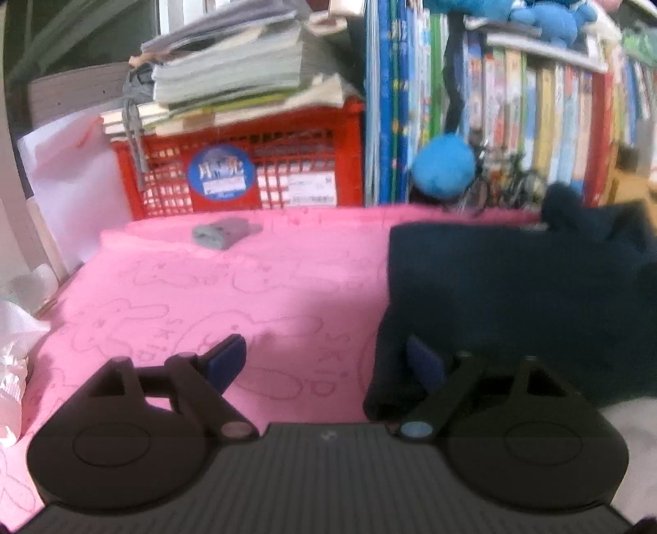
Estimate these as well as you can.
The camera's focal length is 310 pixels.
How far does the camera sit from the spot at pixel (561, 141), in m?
Approximately 0.307m.
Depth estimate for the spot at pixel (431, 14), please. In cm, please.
Approximately 24.6cm.
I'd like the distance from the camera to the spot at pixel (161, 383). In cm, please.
Approximately 8.3cm.
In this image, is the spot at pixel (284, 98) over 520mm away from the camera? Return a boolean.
False
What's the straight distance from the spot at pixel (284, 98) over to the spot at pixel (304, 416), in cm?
Approximately 24.4cm.
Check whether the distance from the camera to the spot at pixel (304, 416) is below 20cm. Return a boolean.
True
